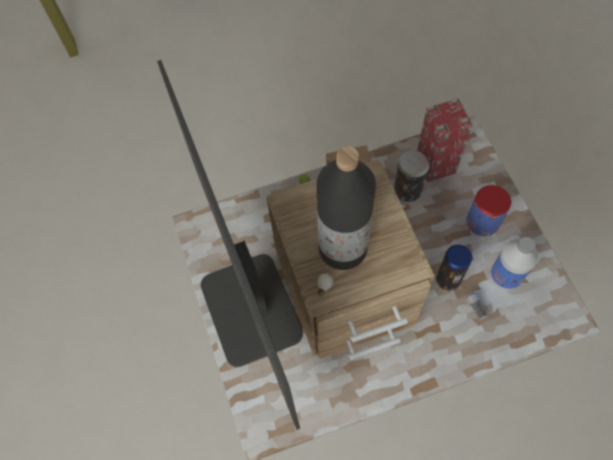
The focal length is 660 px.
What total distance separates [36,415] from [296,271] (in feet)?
4.946

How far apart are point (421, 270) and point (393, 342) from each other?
0.208 m

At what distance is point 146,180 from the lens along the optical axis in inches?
102.58

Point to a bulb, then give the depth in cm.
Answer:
(324,284), 112.5 cm

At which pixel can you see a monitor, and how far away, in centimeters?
(231, 297), 141.3 centimeters

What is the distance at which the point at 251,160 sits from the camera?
8.627ft

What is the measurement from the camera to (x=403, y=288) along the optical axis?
1152 millimetres

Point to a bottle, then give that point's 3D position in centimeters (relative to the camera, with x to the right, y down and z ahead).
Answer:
[514, 264], at (40.6, 6.7, 130.2)

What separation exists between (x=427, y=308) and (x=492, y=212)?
0.788 feet

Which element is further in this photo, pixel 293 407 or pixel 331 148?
pixel 331 148

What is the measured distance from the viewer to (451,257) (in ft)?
4.276

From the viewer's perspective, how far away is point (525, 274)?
4.360ft

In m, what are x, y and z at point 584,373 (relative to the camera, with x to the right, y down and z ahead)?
(0.928, 0.481, 2.233)

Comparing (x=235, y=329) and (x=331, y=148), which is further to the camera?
(x=331, y=148)

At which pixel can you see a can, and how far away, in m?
(453, 267), 1.299 m

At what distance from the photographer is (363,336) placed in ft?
3.851

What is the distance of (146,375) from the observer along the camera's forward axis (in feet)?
7.449

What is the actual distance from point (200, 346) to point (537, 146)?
151.1cm

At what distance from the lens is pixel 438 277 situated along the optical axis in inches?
54.95

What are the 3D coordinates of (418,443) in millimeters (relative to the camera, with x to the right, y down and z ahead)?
(363, 693, 2152)

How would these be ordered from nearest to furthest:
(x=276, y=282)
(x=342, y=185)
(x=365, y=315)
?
(x=342, y=185) < (x=365, y=315) < (x=276, y=282)
